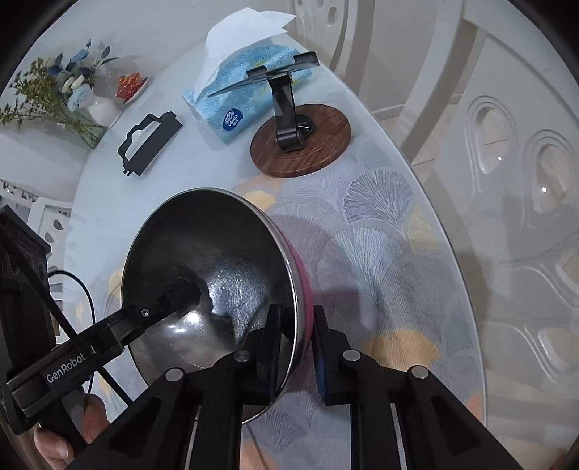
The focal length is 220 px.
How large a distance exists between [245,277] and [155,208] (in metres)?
0.184

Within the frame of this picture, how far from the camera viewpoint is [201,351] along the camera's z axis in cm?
13.4

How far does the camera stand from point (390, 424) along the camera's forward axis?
4.4 centimetres

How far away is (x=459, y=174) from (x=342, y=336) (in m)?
0.184

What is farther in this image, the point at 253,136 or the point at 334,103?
the point at 253,136

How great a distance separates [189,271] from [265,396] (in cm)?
10.3

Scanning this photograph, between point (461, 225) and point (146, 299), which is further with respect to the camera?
point (461, 225)

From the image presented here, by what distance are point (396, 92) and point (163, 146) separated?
0.334 m

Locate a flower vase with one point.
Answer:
[101, 109]

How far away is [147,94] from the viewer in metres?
0.410

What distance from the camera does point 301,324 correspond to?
0.259 ft

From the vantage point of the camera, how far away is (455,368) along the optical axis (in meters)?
0.095

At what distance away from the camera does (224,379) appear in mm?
64

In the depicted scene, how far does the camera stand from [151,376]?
0.101m

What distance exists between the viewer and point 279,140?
0.514 feet

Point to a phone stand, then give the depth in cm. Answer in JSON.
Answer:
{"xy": [290, 123], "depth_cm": 15.1}

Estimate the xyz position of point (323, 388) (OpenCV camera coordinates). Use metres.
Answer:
(0.011, 0.046, 0.067)

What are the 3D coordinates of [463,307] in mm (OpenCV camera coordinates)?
(105, 31, 104)

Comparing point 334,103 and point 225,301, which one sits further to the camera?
point 334,103
